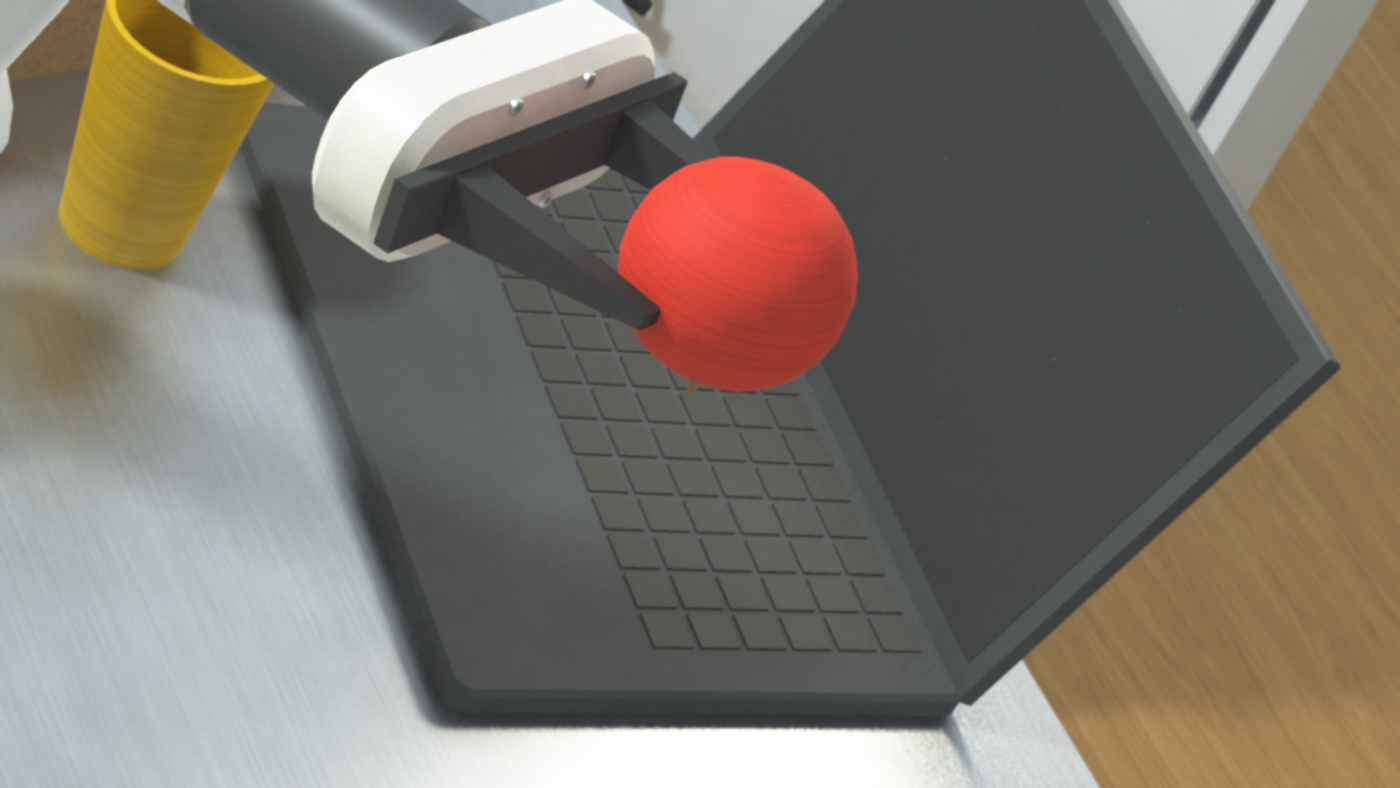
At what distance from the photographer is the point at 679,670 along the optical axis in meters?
1.316

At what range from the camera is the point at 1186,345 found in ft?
4.384

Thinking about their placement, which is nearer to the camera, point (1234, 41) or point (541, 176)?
point (541, 176)

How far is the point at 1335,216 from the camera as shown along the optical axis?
3269 mm

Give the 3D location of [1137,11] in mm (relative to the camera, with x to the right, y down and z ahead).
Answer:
(255, -223, 2194)

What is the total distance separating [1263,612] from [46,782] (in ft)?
5.726

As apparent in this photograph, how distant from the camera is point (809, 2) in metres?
2.252

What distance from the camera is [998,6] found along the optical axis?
145.3 cm

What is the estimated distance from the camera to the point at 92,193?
4.458ft

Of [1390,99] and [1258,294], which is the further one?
[1390,99]

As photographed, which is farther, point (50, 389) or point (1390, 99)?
point (1390, 99)

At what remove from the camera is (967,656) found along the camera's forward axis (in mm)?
1367

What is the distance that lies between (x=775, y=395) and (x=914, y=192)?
0.095 metres

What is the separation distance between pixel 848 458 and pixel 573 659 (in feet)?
0.608

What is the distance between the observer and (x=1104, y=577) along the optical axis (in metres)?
1.339

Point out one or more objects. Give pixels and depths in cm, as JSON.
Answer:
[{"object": "cup", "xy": [153, 134], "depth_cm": 133.0}]

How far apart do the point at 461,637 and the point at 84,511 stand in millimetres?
135

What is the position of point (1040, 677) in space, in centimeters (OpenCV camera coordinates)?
(24.0, 20.0, 265.4)
